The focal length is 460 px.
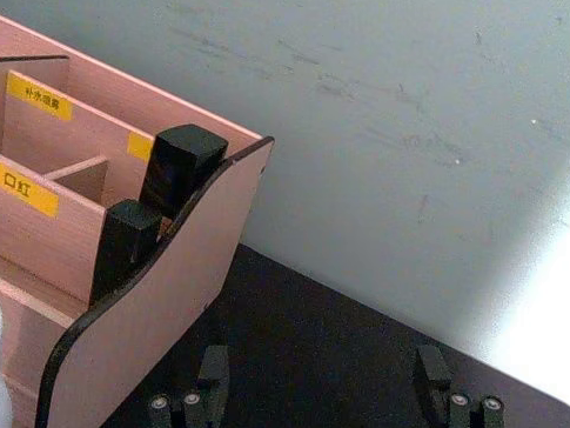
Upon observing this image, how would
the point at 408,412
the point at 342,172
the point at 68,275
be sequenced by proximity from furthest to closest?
the point at 342,172
the point at 408,412
the point at 68,275

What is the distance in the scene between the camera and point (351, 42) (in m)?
0.37

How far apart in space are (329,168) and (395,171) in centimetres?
5.8

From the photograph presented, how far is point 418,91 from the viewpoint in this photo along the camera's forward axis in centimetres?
36.6

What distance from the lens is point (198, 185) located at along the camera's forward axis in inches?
9.57

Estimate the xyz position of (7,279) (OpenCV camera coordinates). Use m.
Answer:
(-0.151, 0.036, 0.256)

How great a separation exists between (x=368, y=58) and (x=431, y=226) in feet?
0.50

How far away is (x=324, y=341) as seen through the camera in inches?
14.35

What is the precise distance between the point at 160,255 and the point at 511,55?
0.29 m

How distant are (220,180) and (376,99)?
0.614ft

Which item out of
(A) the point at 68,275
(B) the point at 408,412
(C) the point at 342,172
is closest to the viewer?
(A) the point at 68,275

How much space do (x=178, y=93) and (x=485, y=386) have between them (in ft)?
1.23

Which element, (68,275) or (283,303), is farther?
(283,303)

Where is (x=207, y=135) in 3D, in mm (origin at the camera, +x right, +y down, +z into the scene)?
(-42, -43, 255)

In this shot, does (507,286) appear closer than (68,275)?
No

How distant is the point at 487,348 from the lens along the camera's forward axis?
0.43 m

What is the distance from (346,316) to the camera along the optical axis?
1.319ft

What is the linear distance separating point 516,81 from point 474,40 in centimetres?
4.5

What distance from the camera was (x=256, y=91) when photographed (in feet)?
1.34

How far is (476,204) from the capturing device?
0.38 metres

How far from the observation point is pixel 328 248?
441mm

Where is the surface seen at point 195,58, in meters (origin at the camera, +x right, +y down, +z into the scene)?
(-0.079, -0.139, 0.414)

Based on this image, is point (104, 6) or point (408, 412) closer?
point (408, 412)
